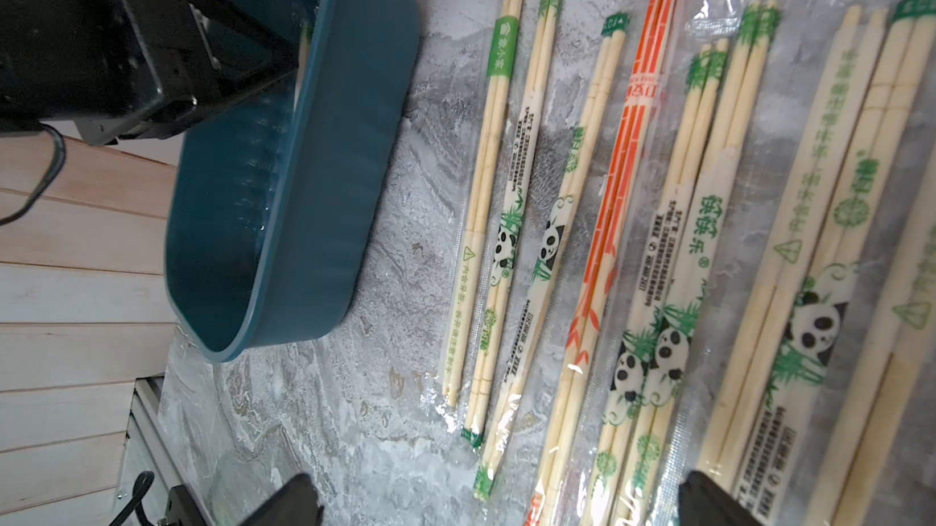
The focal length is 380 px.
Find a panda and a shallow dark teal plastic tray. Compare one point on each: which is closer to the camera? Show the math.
Panda: at (813, 324), depth ≈ 11.4 cm
Shallow dark teal plastic tray: at (290, 218), depth ≈ 19.2 cm
Comparison: 11.4 < 19.2
Answer: panda
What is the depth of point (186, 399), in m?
0.407
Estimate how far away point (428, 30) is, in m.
0.230
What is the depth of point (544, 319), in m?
0.170
